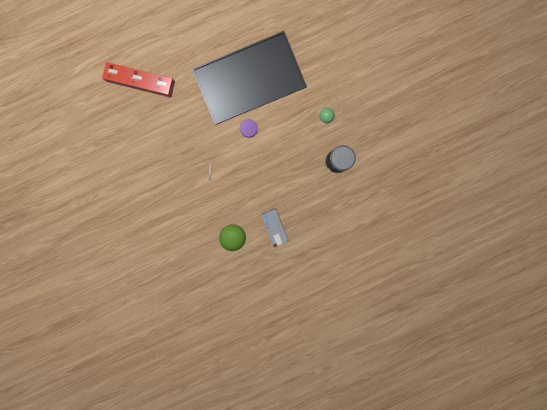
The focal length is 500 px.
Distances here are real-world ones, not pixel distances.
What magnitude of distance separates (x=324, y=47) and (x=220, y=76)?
302 mm

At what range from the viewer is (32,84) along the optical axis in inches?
55.49

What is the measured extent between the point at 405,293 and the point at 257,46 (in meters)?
0.811

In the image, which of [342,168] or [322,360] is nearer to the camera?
[342,168]

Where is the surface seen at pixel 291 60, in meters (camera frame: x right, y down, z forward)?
(0.052, -0.406, 1.404)

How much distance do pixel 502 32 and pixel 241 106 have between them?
0.760 meters

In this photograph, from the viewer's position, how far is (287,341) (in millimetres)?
1420

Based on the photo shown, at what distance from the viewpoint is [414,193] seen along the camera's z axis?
1413 mm

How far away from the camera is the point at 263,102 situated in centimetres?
140.6

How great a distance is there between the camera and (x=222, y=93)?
1.406 meters

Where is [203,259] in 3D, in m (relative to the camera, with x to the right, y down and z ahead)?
(-0.197, 0.153, 1.416)

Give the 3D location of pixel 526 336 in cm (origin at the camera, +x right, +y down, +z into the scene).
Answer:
(71.8, 37.2, 141.8)

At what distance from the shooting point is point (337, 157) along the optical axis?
1289mm

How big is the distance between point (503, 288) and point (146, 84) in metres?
1.148

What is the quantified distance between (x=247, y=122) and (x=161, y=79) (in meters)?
0.259

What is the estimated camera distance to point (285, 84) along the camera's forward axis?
4.611 ft

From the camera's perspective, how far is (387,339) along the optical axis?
1419 millimetres

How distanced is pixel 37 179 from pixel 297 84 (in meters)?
0.780

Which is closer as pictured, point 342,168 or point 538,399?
point 342,168

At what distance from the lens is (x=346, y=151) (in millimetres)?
1289
